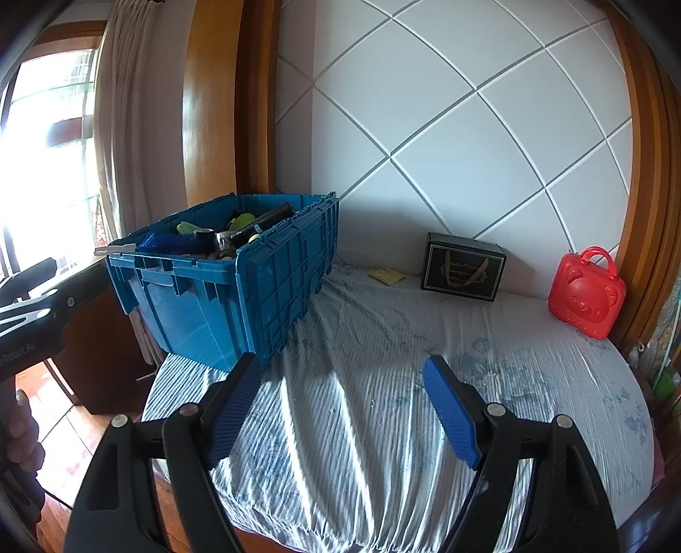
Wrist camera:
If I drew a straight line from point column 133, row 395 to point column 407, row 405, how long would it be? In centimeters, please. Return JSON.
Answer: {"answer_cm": 178.1}
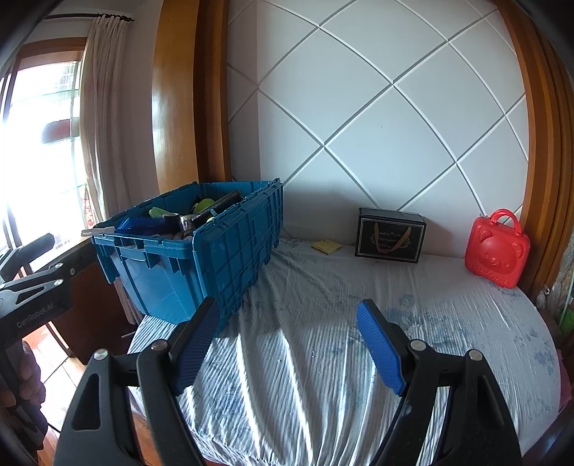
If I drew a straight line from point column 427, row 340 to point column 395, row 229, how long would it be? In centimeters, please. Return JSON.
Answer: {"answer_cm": 45.0}
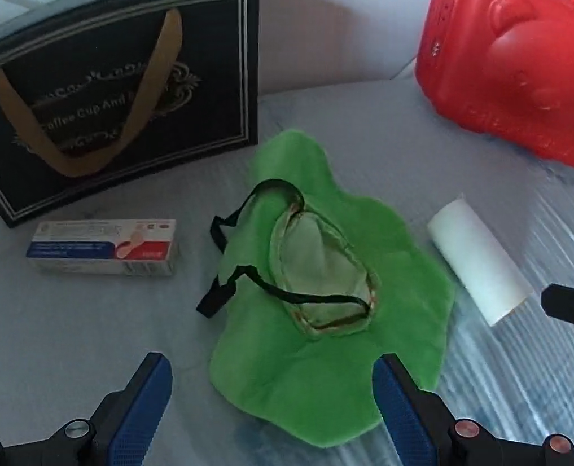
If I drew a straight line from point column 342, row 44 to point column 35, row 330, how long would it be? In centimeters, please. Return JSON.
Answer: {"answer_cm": 49.7}
